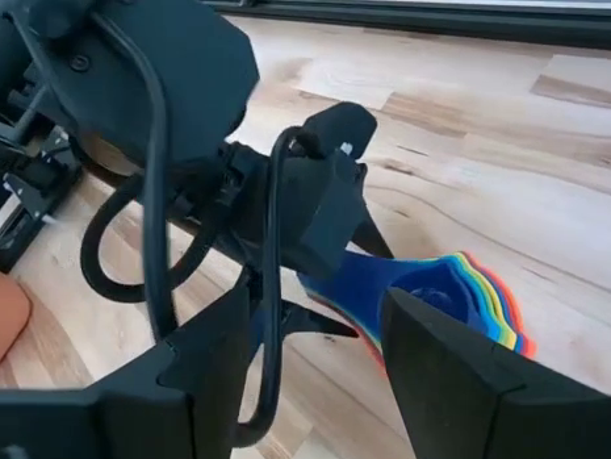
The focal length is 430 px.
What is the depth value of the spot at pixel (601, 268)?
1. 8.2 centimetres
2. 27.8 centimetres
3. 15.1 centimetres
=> 2
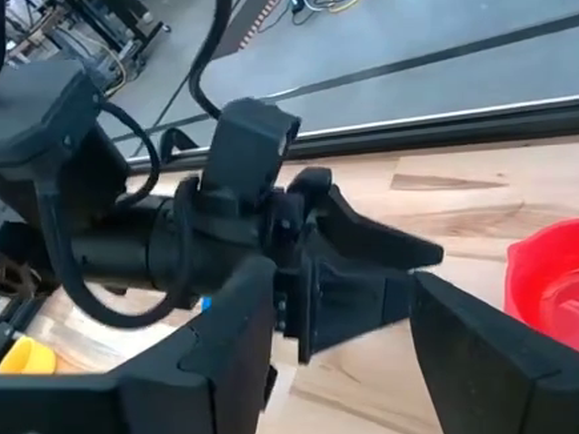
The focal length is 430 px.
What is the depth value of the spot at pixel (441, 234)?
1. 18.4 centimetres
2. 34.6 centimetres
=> 2
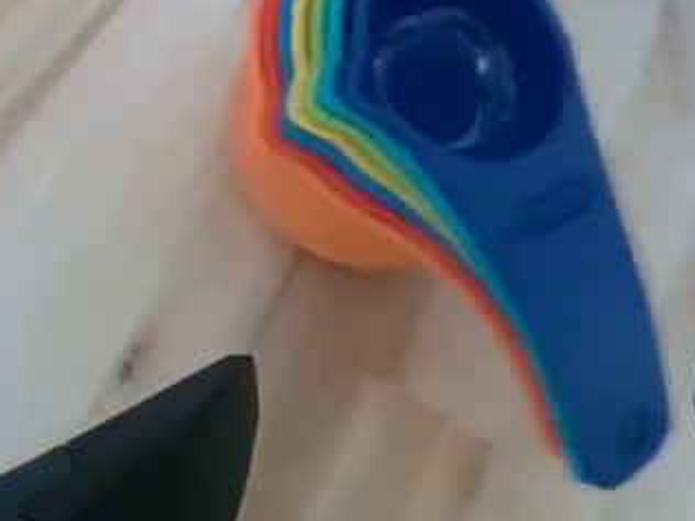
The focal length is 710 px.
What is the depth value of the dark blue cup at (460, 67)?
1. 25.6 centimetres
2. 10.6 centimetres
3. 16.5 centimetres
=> 3
